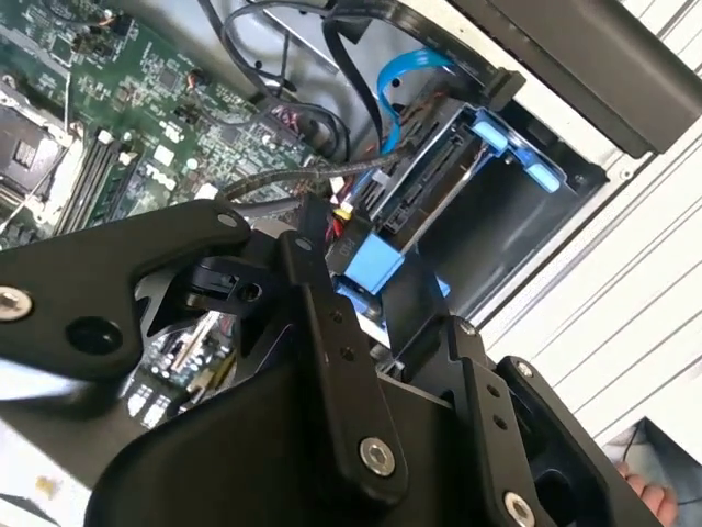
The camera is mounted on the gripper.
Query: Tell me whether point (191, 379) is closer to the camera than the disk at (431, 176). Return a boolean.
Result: false
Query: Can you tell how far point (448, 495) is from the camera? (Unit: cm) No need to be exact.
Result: roughly 7 cm
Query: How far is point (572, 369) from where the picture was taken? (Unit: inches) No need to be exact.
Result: roughly 16 in
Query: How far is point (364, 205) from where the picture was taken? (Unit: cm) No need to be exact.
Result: roughly 24 cm
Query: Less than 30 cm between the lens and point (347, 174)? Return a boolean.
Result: true
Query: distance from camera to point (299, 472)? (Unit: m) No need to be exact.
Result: roughly 0.07 m
